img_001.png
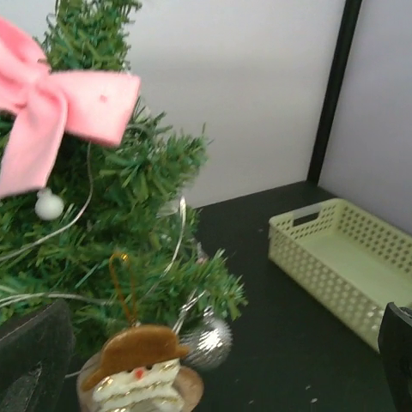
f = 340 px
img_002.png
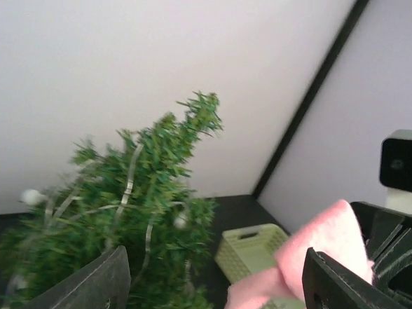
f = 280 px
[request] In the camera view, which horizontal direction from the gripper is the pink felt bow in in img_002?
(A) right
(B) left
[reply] A
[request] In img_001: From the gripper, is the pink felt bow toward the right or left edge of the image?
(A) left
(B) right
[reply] A
